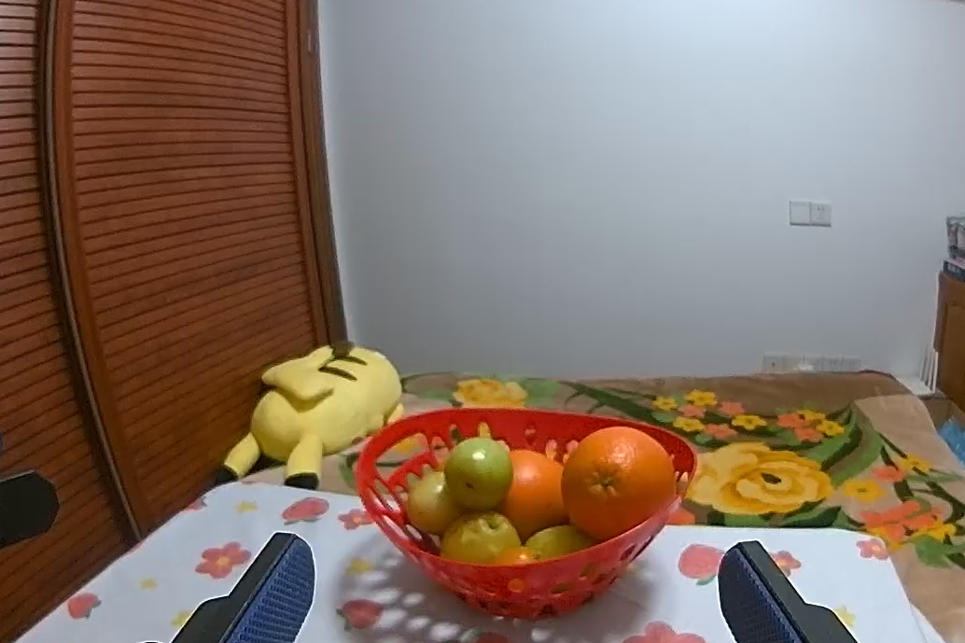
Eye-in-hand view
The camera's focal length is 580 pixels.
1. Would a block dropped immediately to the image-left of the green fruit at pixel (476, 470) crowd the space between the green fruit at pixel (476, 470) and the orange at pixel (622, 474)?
No.
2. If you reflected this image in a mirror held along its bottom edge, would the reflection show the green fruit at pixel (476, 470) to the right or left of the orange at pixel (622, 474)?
Left.
